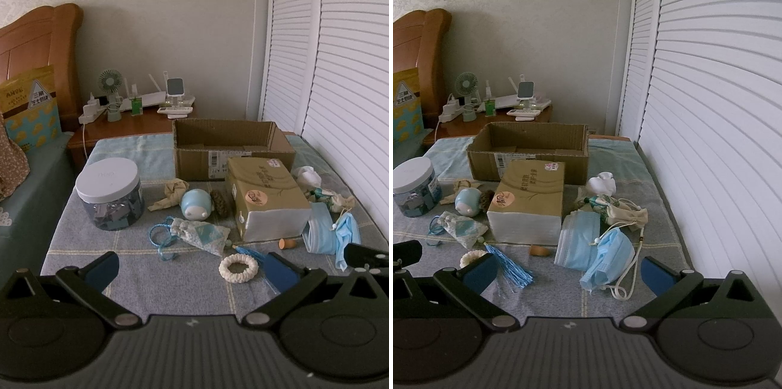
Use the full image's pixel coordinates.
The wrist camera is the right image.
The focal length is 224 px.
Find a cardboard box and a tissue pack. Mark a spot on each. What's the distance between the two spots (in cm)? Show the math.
Cardboard box: at (529, 156), depth ~ 37.0 cm
Tissue pack: at (526, 206), depth ~ 27.6 cm
Offset across the image ~ 8.7 cm
Depth offset = 37.0 - 27.6 = 9.4 cm
Total distance = sqrt(offset across the image**2 + depth offset**2) = sqrt(8.7**2 + 9.4**2) = 12.8 cm
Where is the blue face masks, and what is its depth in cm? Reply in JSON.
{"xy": [595, 251], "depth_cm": 27.6}
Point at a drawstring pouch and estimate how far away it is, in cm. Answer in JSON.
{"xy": [622, 212], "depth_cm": 29.8}
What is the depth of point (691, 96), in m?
0.302
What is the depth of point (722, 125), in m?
0.229
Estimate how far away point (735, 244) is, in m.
0.205
